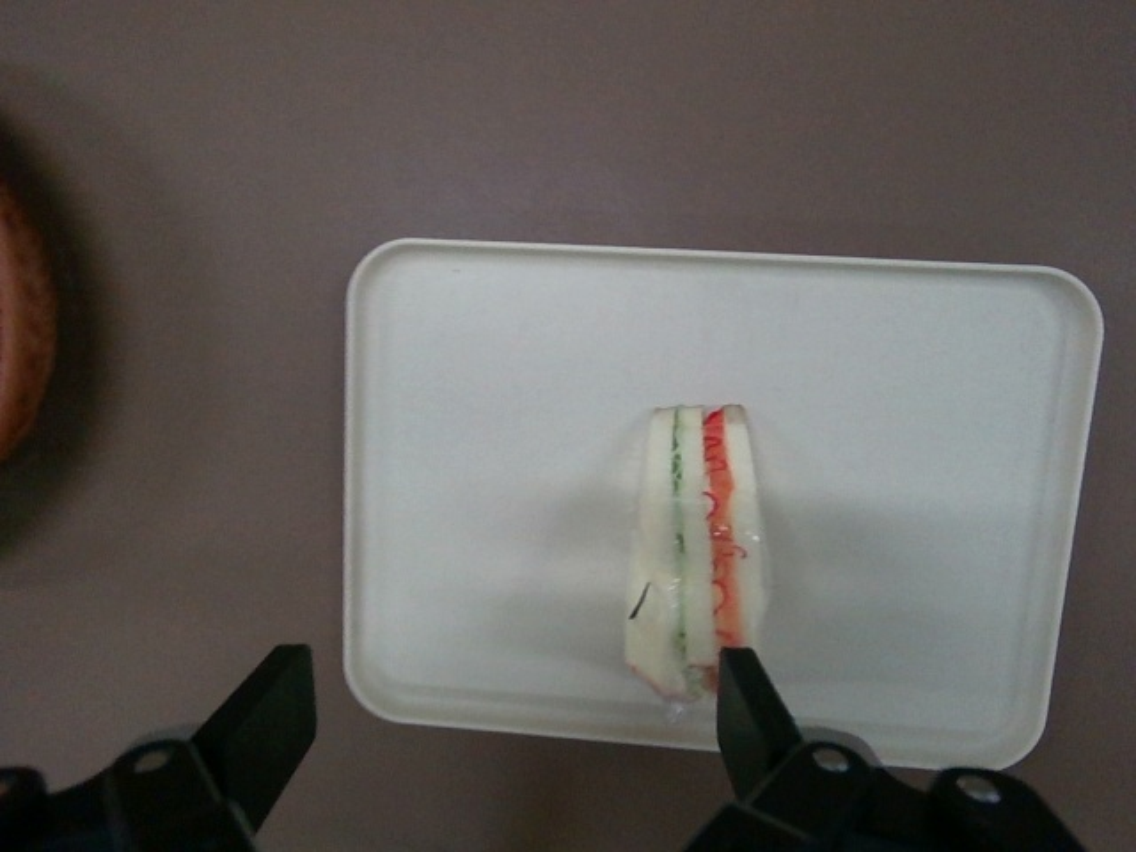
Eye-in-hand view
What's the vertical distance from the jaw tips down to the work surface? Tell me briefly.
I'd estimate 8.2 inches.
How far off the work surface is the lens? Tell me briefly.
It's 14.3 inches up.
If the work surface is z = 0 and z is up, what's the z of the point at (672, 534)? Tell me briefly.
Its height is 1.9 inches.
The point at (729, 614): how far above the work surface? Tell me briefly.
Its height is 2.6 inches.
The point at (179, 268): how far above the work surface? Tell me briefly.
Its height is 0.0 inches.
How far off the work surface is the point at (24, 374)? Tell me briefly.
It's 1.8 inches up.
